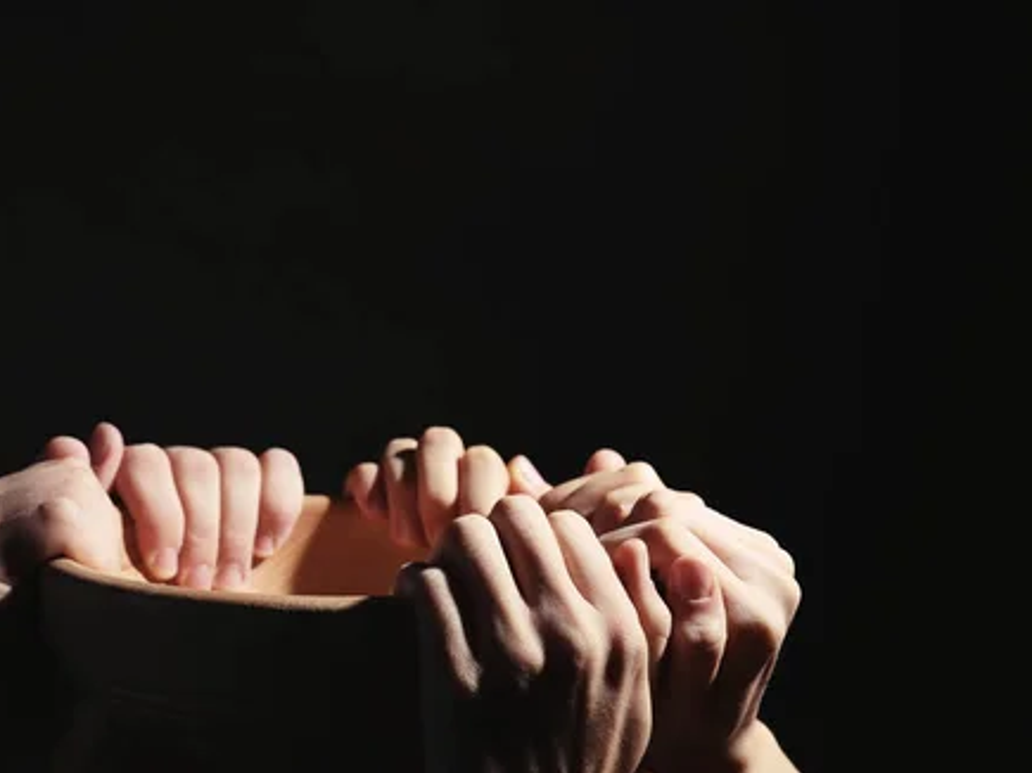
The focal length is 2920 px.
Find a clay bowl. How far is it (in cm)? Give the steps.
Pixel: (255, 643)
Edge pixels: (51, 643), (411, 643)
Span in the image = 411 − 51 = 360 px
Physical span ≈ 19.0 cm
Depth = focal length × physical span ÷ span in the image = 2920 × 19.0 ÷ 360 = 154.1 cm
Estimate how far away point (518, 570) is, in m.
1.53
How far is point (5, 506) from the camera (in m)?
1.70
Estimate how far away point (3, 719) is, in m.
1.71
